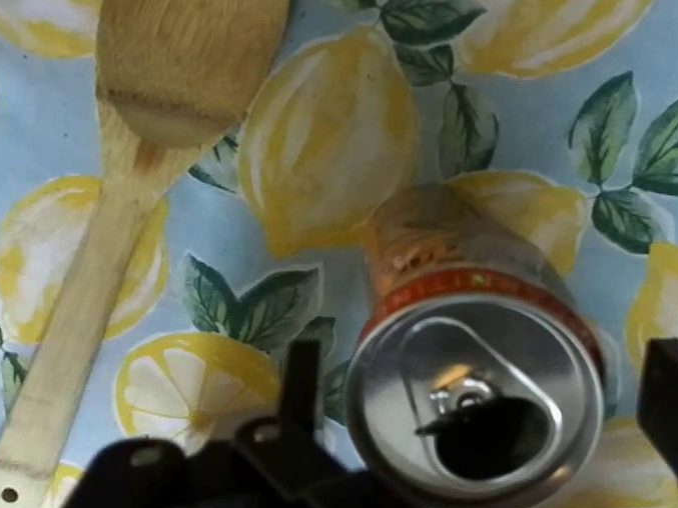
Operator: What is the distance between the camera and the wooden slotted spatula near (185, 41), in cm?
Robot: 27.7 cm
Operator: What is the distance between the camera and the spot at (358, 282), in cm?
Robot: 30.2 cm
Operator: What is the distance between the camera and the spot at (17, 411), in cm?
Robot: 31.4 cm
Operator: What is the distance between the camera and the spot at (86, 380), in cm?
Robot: 31.4 cm
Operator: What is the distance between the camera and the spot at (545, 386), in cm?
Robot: 14.9 cm
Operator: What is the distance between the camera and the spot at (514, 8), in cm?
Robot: 27.5 cm
